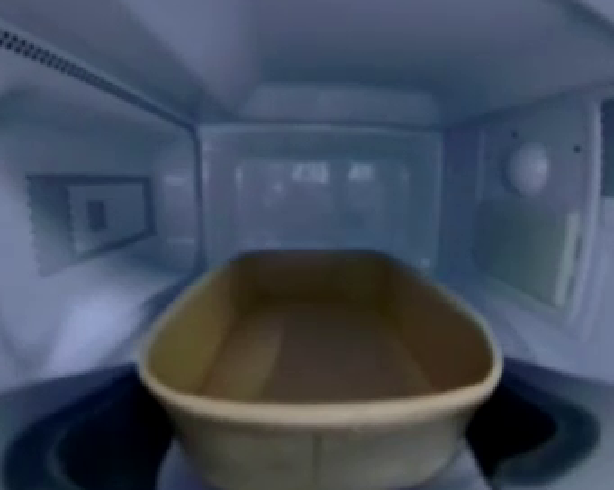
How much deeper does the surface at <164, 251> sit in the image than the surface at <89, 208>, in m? 0.097 m.
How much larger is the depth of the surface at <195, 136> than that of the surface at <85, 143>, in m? 0.131 m.
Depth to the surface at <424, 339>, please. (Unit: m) 0.106 m.
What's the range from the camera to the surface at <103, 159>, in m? 0.150 m.
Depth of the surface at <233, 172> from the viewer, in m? 0.281 m.
